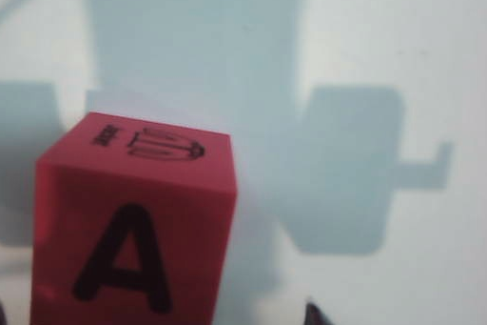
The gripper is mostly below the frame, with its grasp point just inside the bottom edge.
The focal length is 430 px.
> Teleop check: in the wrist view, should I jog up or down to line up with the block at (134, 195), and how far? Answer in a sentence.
In the end effector frame, the vertical misalignment between the approach axis and the block at (134, 195) is 1.4cm up.
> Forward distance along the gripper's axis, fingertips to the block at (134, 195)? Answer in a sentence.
In the pointing direction, the distance still to close between the jaws and the block at (134, 195) is 2.4cm.
